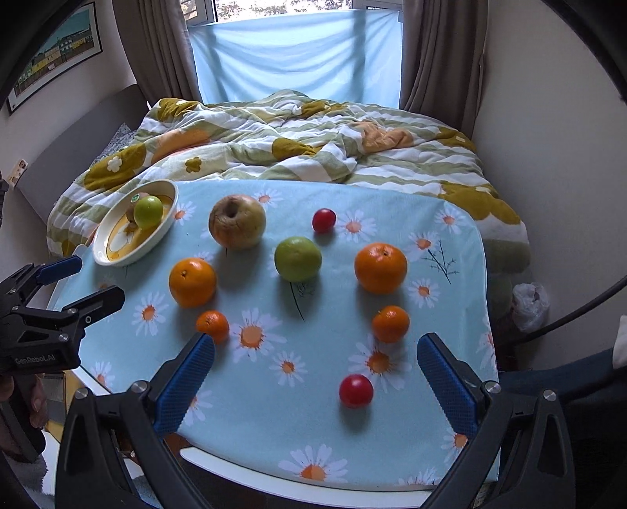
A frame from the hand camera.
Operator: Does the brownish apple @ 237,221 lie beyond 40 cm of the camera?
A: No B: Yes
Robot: A: No
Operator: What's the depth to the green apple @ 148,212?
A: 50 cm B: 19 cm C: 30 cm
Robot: C: 30 cm
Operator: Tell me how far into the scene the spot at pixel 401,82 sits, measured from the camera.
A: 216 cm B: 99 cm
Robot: B: 99 cm
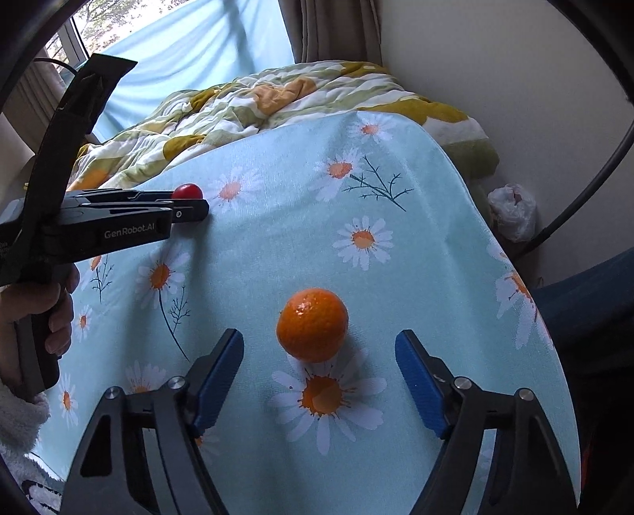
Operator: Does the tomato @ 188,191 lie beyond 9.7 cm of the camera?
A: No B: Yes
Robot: B: Yes
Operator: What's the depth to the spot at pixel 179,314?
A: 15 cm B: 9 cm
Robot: A: 15 cm
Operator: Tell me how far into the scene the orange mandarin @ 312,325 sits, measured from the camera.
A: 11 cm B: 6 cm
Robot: A: 11 cm
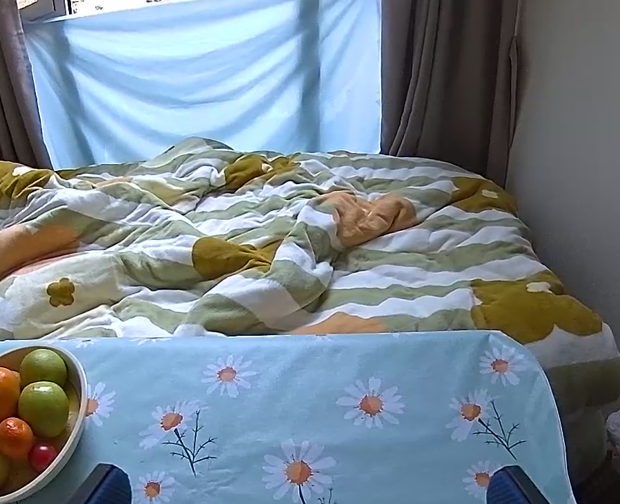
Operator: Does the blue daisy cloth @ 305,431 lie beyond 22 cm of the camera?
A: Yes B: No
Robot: A: Yes
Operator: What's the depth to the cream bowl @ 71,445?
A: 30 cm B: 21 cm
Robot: A: 30 cm
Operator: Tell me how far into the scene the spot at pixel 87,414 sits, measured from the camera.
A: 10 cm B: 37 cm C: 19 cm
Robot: B: 37 cm
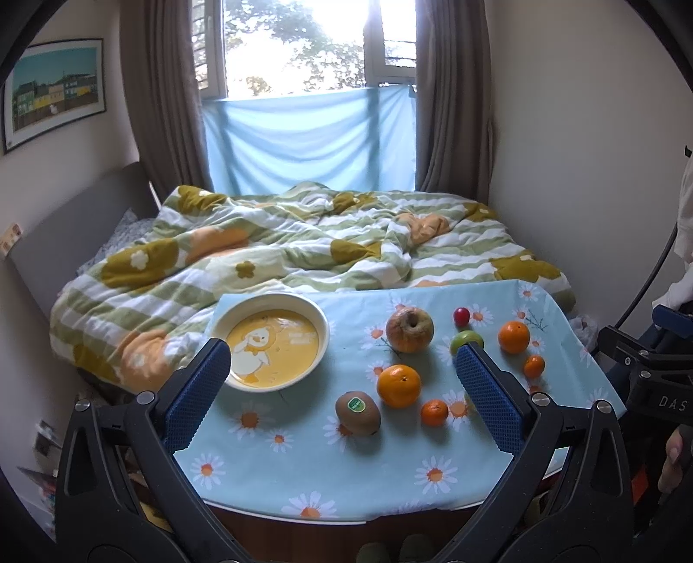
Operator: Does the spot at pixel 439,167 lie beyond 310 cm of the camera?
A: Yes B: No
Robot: B: No
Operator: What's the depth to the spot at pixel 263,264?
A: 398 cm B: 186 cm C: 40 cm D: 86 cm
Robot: D: 86 cm
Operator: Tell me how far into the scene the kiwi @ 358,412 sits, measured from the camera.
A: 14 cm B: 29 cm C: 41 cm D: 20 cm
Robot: B: 29 cm
